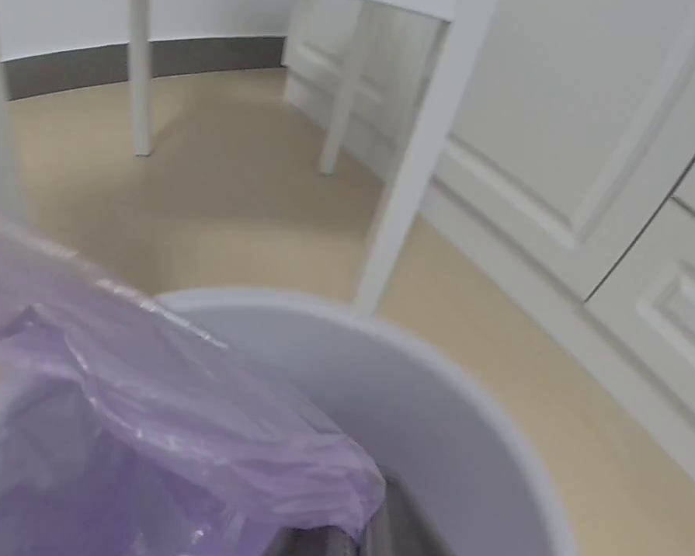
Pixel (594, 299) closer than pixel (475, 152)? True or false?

true

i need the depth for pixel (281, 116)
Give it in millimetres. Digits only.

850

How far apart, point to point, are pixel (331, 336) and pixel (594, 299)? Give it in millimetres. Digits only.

431

